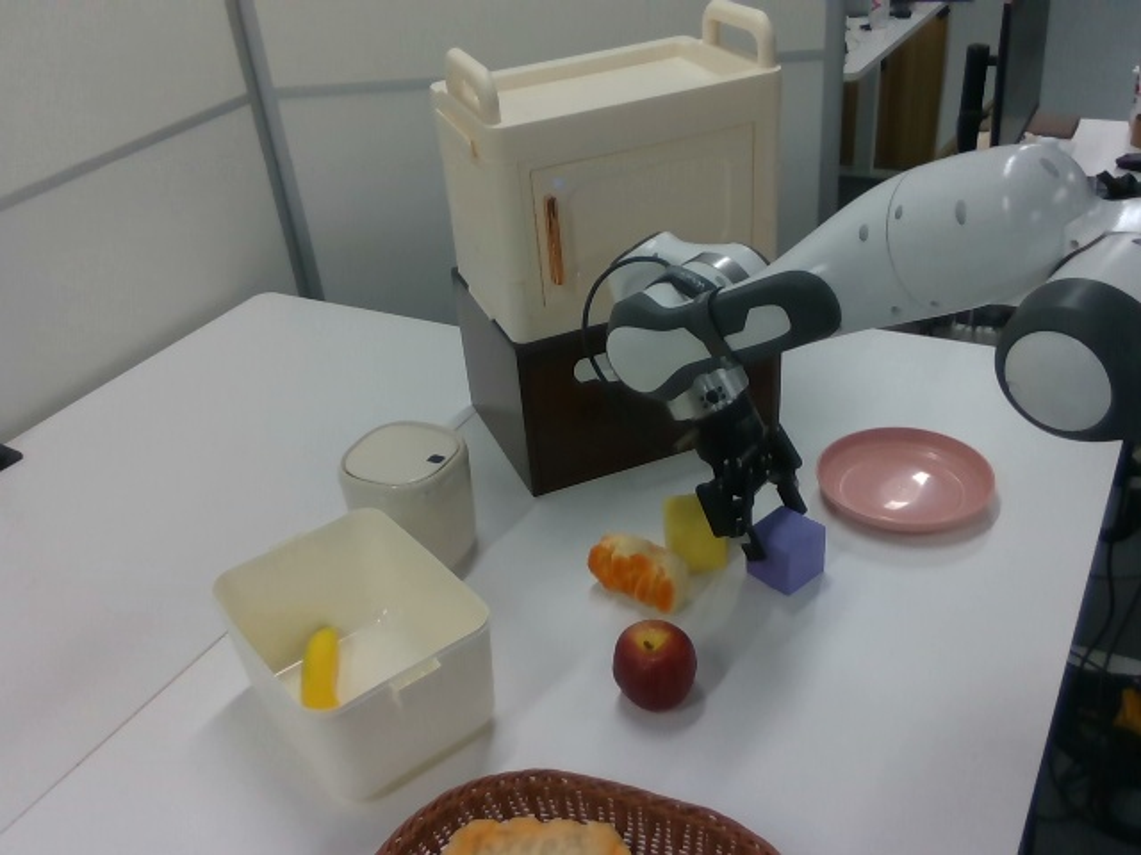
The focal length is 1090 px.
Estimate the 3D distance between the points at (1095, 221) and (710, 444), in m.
0.468
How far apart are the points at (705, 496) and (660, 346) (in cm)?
22.5
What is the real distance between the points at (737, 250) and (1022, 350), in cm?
37.7
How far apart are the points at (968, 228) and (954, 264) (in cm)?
2.8
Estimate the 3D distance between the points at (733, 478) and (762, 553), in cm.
8.4
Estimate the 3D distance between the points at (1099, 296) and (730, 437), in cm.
48.6
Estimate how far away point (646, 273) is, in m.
1.051
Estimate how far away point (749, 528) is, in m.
1.106
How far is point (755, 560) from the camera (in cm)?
111.8
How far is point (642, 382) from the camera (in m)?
0.964
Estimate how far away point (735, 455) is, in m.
1.099
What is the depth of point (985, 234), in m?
0.712
